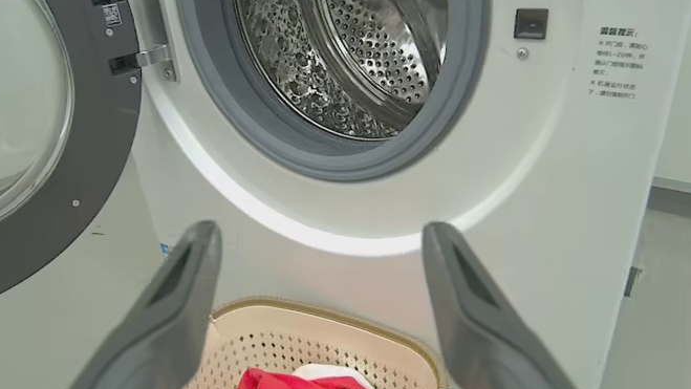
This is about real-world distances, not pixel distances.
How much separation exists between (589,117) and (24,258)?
0.503 m

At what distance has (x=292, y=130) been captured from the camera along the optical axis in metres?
0.565

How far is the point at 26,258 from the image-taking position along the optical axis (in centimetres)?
47.3

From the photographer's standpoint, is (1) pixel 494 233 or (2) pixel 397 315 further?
(2) pixel 397 315

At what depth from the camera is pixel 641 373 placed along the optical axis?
2.168ft

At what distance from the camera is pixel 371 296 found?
1.737ft

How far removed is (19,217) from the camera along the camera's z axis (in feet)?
1.495

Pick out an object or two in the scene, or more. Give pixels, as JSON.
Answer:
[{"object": "drum", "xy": [354, 2]}]

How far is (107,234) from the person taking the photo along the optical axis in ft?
3.297

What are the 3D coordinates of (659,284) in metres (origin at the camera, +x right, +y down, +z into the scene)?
(0.472, 0.137, 0.811)

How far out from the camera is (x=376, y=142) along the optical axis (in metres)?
0.523

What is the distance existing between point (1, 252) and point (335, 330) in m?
0.345

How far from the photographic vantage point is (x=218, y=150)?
1.890ft

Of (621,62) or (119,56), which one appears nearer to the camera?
(621,62)

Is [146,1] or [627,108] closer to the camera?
[627,108]

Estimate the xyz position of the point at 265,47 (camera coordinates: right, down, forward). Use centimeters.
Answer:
(-9.7, -17.1, 59.8)

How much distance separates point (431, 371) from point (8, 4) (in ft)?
1.639

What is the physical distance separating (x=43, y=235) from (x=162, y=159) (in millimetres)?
172
